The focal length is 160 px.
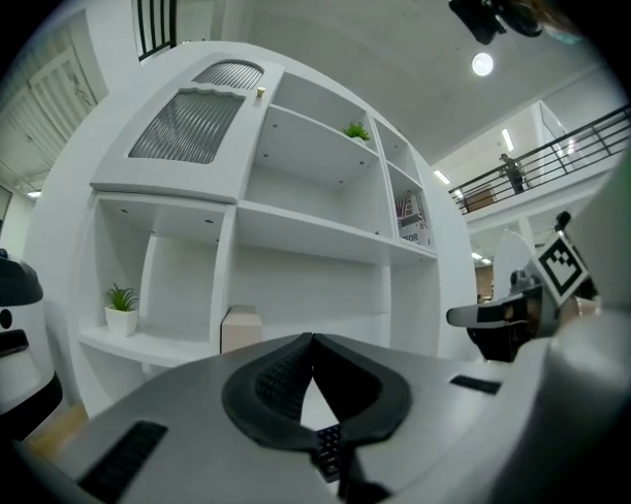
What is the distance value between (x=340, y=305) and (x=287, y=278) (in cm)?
24.7

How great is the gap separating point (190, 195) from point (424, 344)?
2.787ft

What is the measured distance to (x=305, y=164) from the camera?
0.537m

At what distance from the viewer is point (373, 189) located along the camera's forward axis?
0.500 meters

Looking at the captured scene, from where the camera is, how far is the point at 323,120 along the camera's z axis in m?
0.612

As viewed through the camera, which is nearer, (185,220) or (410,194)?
(185,220)

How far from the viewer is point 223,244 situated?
21.3 centimetres

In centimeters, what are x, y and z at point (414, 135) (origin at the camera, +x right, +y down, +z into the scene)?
(294.2, -345.8, 358.7)

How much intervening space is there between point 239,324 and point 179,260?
348 mm

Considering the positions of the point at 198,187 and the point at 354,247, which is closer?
the point at 198,187

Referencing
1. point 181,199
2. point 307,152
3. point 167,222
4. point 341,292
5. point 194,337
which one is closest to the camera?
point 181,199

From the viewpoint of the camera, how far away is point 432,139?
3.336 meters

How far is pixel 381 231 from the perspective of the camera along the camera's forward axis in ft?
1.472

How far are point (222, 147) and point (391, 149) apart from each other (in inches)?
33.77

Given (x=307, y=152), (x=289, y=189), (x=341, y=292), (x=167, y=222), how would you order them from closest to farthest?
1. (x=167, y=222)
2. (x=307, y=152)
3. (x=289, y=189)
4. (x=341, y=292)

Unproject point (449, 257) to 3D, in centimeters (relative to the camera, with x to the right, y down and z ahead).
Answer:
(118.1, 4.2, 113.5)

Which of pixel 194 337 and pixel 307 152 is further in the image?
pixel 307 152

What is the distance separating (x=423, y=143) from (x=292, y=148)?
532.9 cm

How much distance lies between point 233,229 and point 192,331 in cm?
35.6

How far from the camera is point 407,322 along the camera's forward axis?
0.600 metres

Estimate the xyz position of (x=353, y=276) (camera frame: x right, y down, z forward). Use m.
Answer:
(0.167, 0.106, 0.668)

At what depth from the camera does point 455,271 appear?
1.173 meters

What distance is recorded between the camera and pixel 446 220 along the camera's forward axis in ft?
4.189
